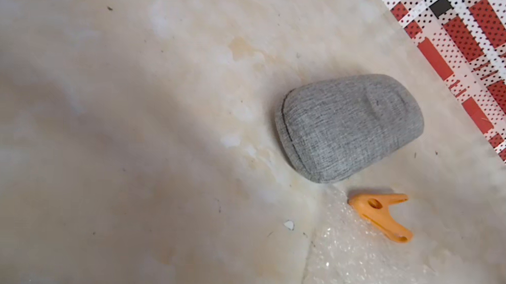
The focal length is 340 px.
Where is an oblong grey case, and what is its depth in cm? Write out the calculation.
Pixel: (350, 127)
Opposite edges: (324, 80), (370, 164)
Size in the image = √((370 − 324)² + (164 − 80)²) = 96 px
Actual size ≈ 5.7 cm
Distance = focal length × actual size / size in the image = 340 × 5.7 / 96 = 20.2 cm
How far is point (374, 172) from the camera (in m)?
0.277
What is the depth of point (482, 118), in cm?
53.8
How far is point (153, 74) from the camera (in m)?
0.176
